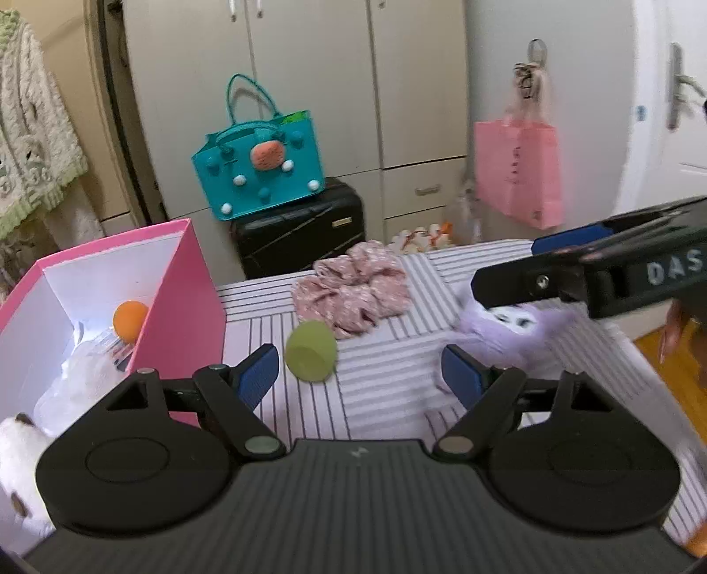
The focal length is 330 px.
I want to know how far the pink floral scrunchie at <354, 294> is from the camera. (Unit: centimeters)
The pink floral scrunchie at <354, 294> sits about 26.5 centimeters away.
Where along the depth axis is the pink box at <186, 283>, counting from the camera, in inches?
Maybe 8.4 inches.
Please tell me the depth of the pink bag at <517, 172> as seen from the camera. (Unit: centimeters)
78.3 centimeters from the camera.
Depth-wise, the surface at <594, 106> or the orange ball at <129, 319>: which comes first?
The orange ball at <129, 319>, I think.
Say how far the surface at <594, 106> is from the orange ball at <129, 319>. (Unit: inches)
Around 34.7 inches.
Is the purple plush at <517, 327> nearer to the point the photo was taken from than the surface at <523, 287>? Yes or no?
no
